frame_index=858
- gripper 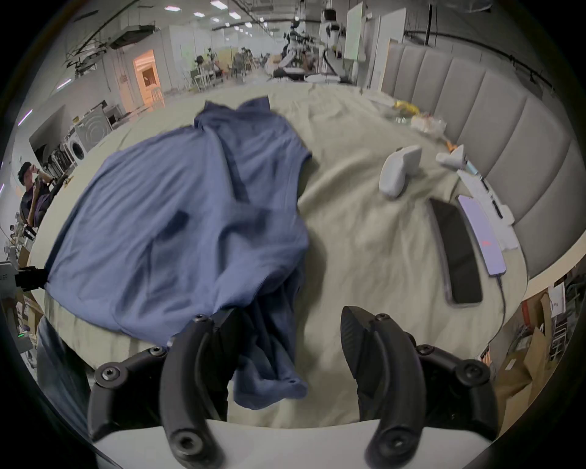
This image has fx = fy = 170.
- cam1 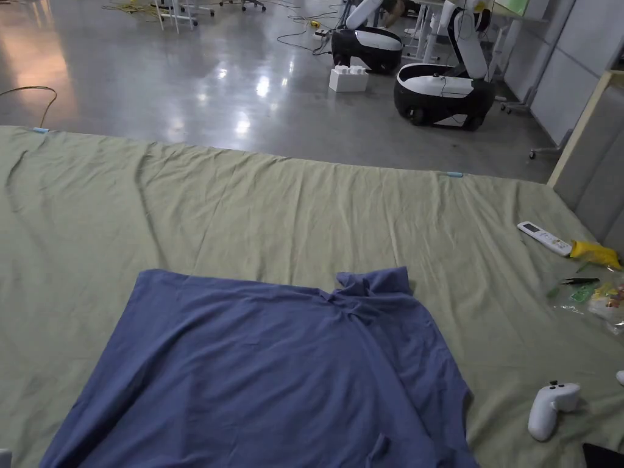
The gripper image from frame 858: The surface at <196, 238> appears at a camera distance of 17.3 centimeters.
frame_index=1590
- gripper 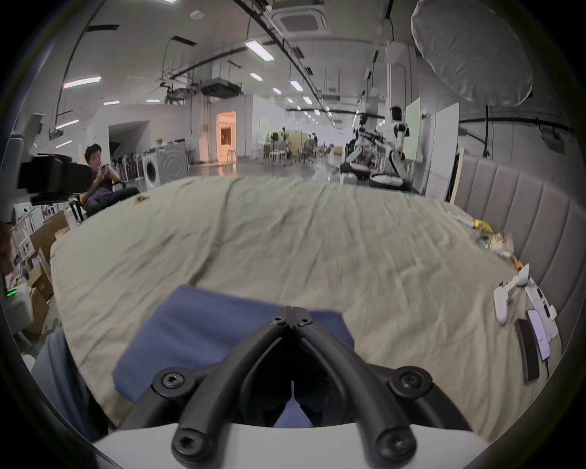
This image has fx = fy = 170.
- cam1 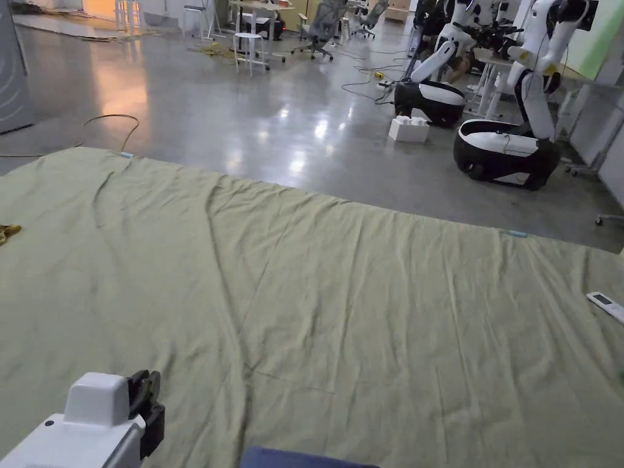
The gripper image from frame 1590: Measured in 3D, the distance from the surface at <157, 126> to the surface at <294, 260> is 828.0 centimeters.
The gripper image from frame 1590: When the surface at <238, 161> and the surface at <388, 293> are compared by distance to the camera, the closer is the surface at <388, 293>.
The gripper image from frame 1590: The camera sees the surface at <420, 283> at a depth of 25.8 centimeters.
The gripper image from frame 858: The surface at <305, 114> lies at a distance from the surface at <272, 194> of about 29.9 centimeters.
